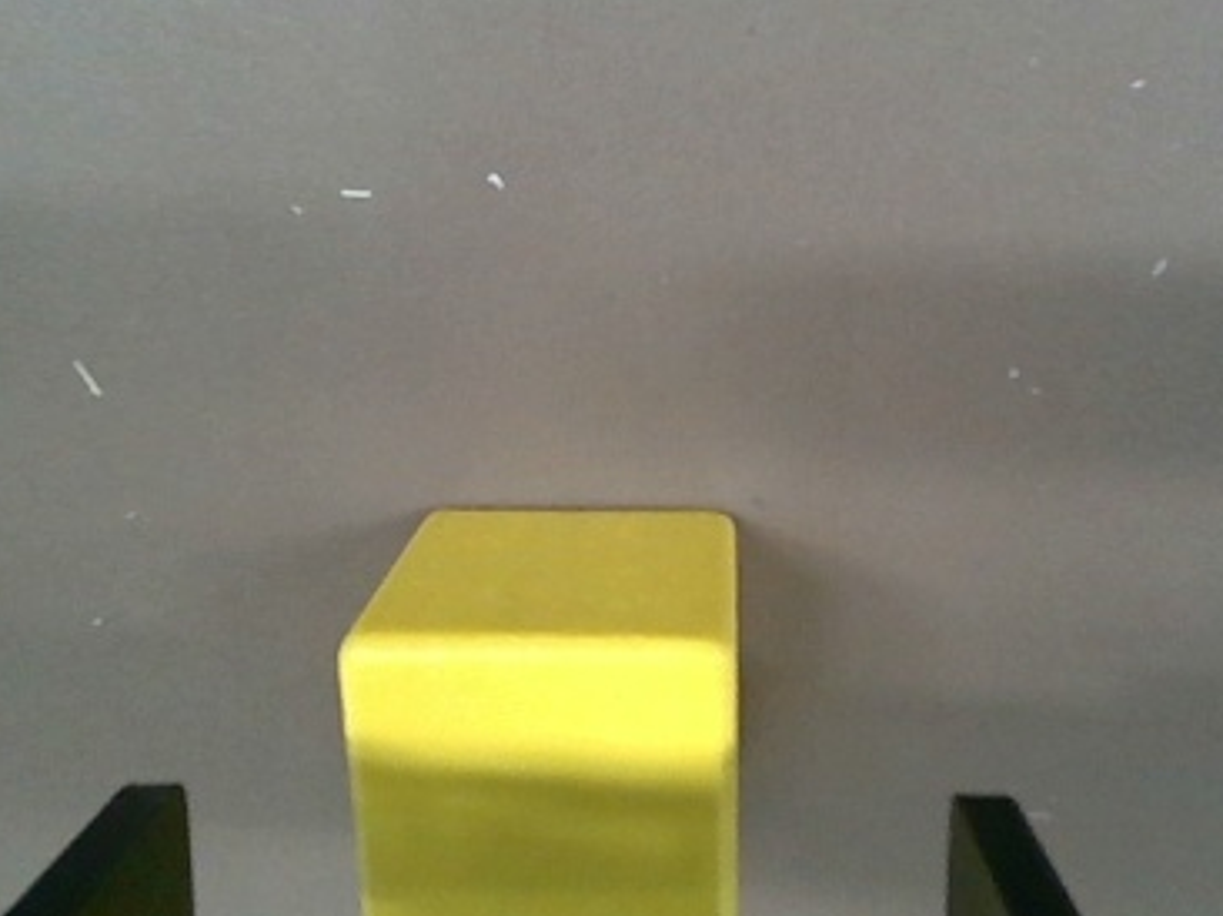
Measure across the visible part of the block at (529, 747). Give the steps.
Actual span: about 5.1 cm
Opposite edges: (345, 747), (740, 747)
Apparent span = 740 - 345 = 395 px
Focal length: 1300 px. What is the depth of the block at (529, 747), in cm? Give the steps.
Depth = focal length * actual span / apparent span = 1300 * 5.1 / 395 = 16.8 cm
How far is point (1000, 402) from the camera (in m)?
0.198
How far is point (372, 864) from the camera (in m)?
0.170
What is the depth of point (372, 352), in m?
0.203
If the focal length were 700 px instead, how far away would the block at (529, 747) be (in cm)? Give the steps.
Depth = focal length * actual span / apparent span = 700 * 5.1 / 395 = 9.0 cm
